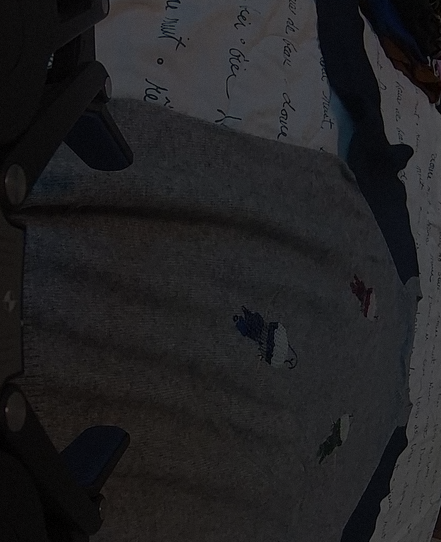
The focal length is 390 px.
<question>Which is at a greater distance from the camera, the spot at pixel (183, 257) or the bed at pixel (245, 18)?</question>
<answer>The bed at pixel (245, 18).</answer>
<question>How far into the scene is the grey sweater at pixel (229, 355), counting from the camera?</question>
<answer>Depth: 0.257 m.</answer>
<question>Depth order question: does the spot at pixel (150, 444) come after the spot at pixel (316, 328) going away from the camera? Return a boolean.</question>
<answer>False</answer>
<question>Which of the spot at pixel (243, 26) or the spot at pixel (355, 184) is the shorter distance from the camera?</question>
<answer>The spot at pixel (243, 26), it seems.</answer>
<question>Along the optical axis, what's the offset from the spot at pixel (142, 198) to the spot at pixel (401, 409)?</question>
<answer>0.259 m behind.</answer>
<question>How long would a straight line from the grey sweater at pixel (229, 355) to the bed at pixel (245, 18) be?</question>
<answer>Roughly 0.279 m.</answer>
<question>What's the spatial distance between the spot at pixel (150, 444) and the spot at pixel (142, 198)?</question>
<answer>Around 0.143 m, point to point.</answer>
